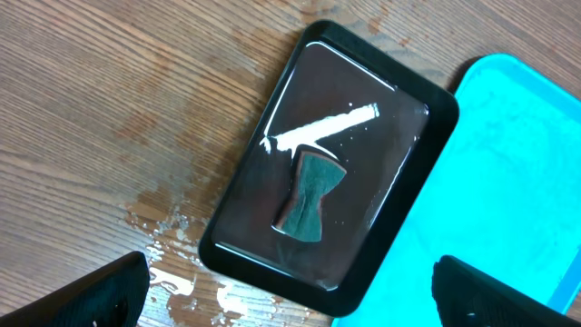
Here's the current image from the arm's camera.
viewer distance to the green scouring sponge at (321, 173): 30.8 cm
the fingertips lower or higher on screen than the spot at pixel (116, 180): Lower
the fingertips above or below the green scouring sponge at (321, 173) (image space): Below
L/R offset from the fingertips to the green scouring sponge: Right: 3.2 cm
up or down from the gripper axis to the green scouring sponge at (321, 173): Down
